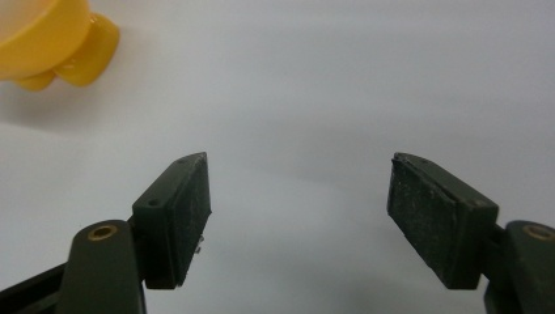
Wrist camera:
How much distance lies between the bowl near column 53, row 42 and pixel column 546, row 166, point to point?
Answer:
0.236 m
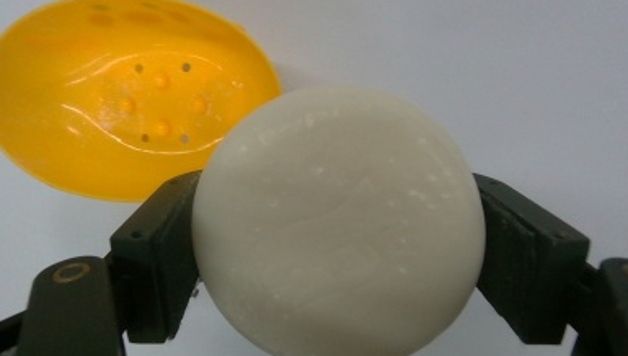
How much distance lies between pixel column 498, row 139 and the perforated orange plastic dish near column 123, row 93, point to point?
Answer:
0.169 m
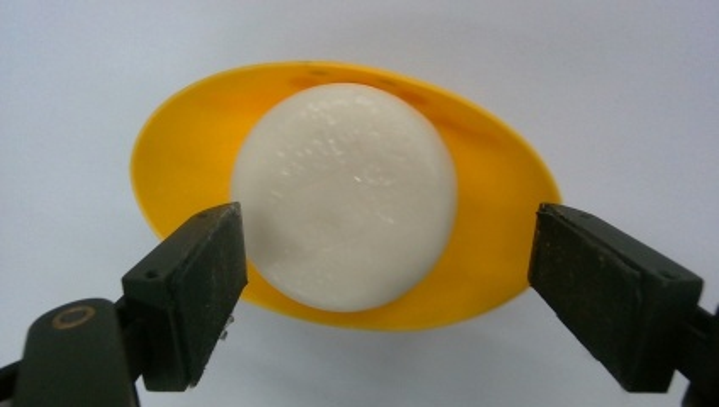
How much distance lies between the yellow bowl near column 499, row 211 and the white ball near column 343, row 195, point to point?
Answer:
0.053 m
